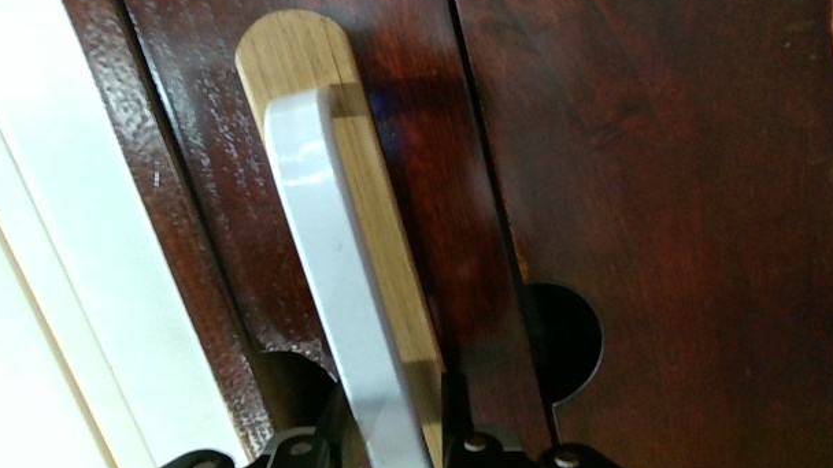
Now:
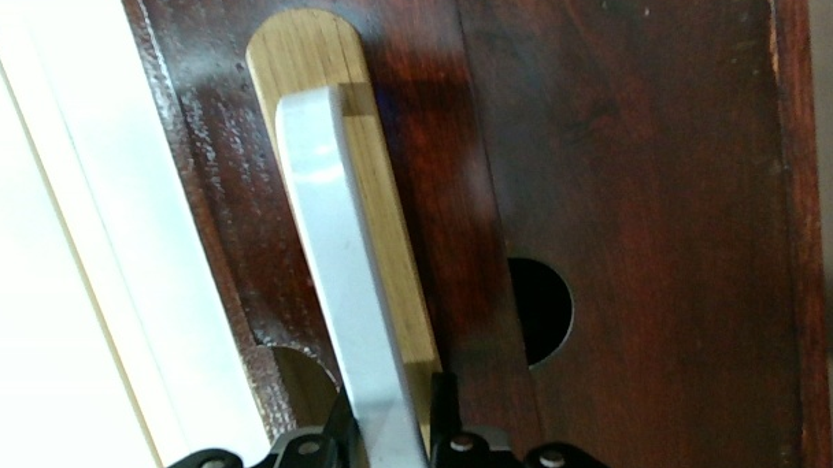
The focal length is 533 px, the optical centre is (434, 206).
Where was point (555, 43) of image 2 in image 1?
[576, 31]
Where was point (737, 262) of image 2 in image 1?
[791, 277]
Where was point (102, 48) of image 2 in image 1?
[42, 57]
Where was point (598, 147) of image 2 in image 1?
[628, 151]
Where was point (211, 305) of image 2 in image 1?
[188, 348]
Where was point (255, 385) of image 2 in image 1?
[243, 434]
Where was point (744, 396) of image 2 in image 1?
[800, 427]
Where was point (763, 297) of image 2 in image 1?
[822, 316]
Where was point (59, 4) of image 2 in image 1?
out of view
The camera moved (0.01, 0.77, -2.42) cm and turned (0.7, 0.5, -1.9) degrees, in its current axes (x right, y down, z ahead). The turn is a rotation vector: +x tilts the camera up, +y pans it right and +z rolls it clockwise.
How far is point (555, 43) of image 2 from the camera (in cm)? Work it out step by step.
In image 1: (576, 31)
Lens distortion: small
Corrected for the turn = (576, 31) rotated by (-0.7, -0.5, 1.9) degrees = (576, 43)
Parallax in x = 576 - 555 = 21 px
Pixels from centre = 576 - 434 = 142 px
Depth = (focal length * move right - pixels from centre * move ahead) / parallax = (533 * 0.01 - 142 * (-2.42)) / 21 = (5.33 - (-343.64)) / 21 = 348.97 / 21 = 16.6 cm
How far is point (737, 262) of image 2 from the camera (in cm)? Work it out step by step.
In image 1: (791, 277)
Lens distortion: small
Corrected for the turn = (791, 277) rotated by (-0.7, -0.5, 1.9) degrees = (782, 295)
Parallax in x = 782 - 737 = 45 px
Pixels from centre = 782 - 434 = 348 px
Depth = (focal length * move right - pixels from centre * move ahead) / parallax = (533 * 0.01 - 348 * (-2.42)) / 45 = (5.33 - (-842.16)) / 45 = 847.49 / 45 = 18.8 cm
